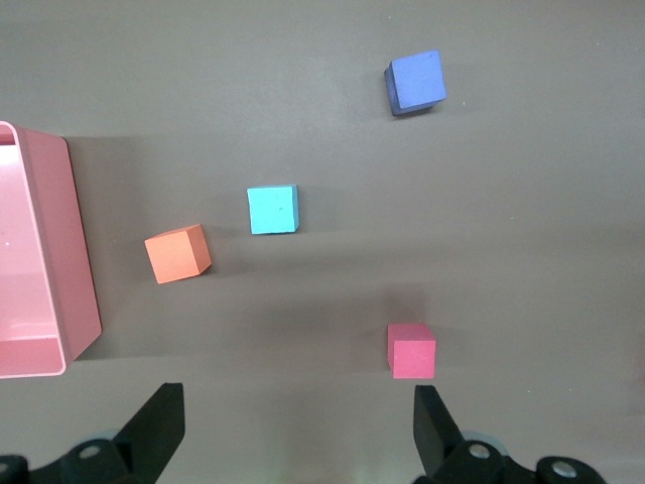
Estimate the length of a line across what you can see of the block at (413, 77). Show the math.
Actual size: about 6.3 cm
Edge pixels: (409, 57), (421, 109)
Size in the image = sqrt((421 - 409)^2 + (109 - 57)^2) = 53 px
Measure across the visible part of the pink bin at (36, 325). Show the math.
Actual size: about 31.7 cm
Edge pixels: (50, 135), (50, 374)
Size in the image = 374 - 135 = 239 px
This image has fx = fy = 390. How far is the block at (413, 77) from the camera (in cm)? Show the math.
Distance from the camera = focal length * actual size / size in the image = 390 * 6.3 / 53 = 46.4 cm
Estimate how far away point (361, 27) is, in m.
0.520
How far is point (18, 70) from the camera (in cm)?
53.1
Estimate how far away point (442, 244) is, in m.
0.578
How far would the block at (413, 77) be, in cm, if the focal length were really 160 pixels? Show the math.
Distance from the camera = focal length * actual size / size in the image = 160 * 6.3 / 53 = 19.0 cm
